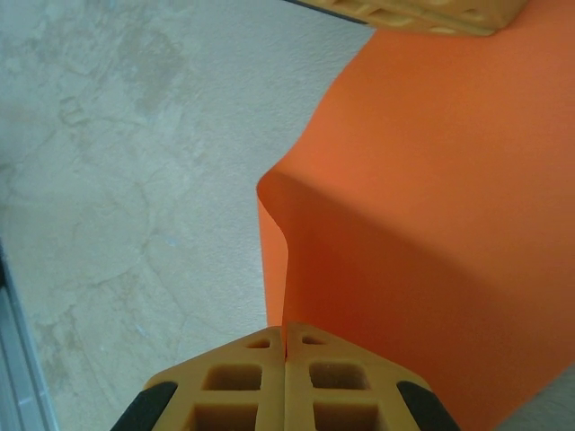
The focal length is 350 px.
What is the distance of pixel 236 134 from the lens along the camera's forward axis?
14.8cm

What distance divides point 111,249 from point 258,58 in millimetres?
129

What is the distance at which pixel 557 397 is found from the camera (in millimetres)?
80

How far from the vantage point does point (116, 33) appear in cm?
22.0

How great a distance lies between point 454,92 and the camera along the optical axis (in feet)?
0.32

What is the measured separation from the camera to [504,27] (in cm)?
9.1

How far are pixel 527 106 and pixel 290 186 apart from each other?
0.07 m

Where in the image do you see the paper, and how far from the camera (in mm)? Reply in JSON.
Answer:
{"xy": [422, 198], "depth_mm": 100}

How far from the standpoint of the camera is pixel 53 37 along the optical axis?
0.28 m

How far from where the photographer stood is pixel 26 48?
314 millimetres

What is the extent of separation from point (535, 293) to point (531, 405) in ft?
0.09

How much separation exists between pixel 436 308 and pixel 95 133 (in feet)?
0.71

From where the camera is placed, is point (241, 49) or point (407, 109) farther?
point (241, 49)

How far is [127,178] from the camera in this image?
194 millimetres

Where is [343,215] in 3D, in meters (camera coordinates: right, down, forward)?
(0.019, 0.001, 0.114)

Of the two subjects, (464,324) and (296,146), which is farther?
(296,146)

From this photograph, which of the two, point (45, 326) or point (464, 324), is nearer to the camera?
point (464, 324)

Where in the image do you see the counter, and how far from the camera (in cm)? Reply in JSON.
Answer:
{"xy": [118, 135], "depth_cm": 20.5}

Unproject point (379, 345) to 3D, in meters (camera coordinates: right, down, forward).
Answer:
(0.027, 0.038, 0.102)
